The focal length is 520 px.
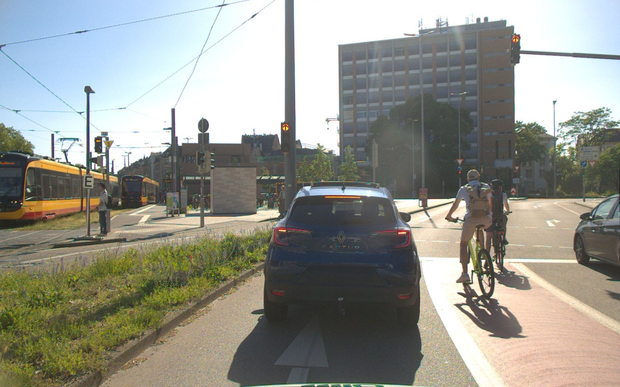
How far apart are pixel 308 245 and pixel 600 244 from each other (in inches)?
295

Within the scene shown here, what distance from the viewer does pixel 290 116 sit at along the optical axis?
1495 cm

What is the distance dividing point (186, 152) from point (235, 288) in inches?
2494

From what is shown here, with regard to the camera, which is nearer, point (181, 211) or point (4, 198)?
point (4, 198)

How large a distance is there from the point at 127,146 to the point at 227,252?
1197cm

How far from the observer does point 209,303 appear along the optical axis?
682cm

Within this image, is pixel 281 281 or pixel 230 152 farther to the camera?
pixel 230 152

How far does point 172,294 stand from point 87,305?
98cm

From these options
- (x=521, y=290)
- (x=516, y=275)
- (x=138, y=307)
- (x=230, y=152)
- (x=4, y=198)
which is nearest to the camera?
(x=138, y=307)

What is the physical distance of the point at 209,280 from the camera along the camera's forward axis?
7.80 metres

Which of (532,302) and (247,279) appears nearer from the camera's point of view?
(532,302)

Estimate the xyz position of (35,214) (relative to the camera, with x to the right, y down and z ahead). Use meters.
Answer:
(-13.74, 1.12, 25.59)

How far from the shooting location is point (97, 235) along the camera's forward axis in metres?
18.5

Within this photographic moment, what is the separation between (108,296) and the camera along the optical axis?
6640mm

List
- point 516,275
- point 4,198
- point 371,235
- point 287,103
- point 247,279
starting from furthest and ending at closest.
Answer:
point 4,198 > point 287,103 > point 516,275 > point 247,279 > point 371,235

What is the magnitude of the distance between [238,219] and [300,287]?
21.3m

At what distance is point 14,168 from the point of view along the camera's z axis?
81.7 ft

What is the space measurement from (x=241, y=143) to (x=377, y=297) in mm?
66679

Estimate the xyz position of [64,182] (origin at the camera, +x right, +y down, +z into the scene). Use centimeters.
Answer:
(-770, -23, 1598)

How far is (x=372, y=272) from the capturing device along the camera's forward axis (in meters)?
5.53

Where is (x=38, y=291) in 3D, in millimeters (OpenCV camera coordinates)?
(-3390, 1186, 6393)

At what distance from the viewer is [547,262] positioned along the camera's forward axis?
11171mm

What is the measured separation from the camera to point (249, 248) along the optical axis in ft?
37.2
